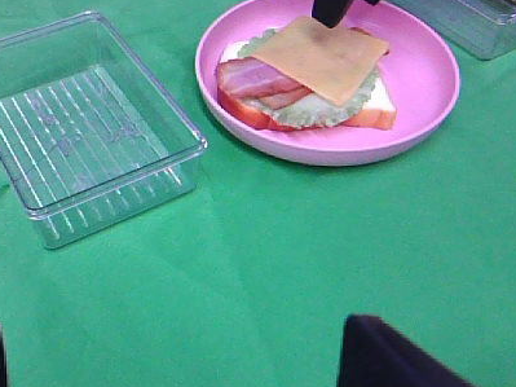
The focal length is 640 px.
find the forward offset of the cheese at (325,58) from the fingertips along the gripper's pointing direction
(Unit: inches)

16.4 in

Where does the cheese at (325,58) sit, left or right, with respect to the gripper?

Right

